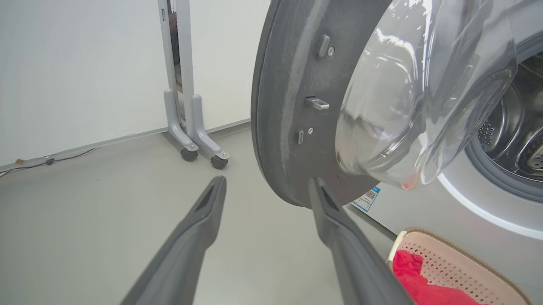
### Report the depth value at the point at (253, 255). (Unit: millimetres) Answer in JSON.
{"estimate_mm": 504}

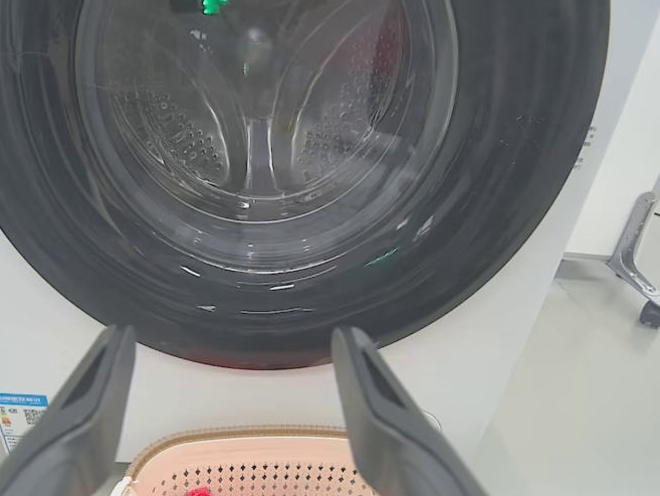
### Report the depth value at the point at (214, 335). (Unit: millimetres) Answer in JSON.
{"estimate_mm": 431}

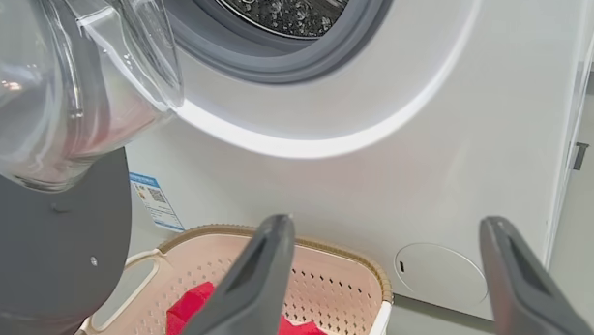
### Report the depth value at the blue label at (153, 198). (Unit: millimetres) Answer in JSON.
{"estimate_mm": 702}

